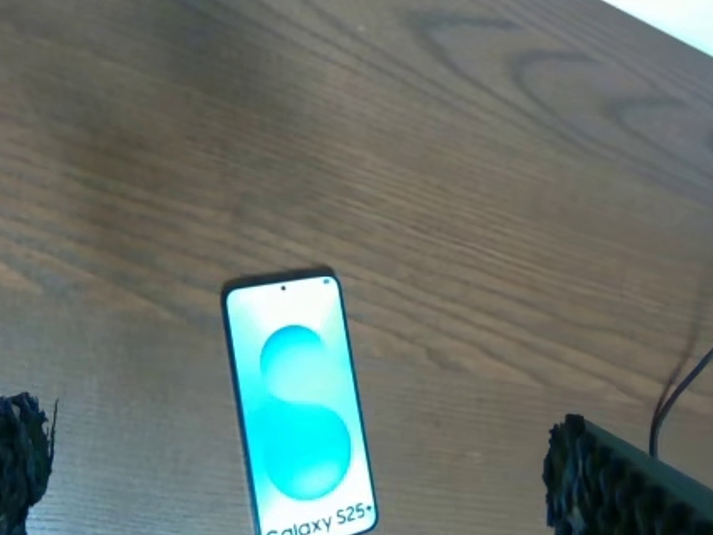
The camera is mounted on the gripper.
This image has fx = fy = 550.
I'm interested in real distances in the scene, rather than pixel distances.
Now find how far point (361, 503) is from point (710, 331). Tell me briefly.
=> The distance is about 36.7 cm.
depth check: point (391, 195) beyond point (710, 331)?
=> no
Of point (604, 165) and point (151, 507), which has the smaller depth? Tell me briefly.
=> It's point (151, 507).
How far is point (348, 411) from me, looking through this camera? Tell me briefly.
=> About 33.4 cm from the camera.
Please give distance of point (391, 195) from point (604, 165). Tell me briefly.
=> roughly 21.3 cm
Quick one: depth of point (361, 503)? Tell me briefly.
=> Roughly 33.0 cm from the viewpoint.
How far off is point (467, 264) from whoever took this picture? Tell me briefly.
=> Estimated at 40.2 cm.
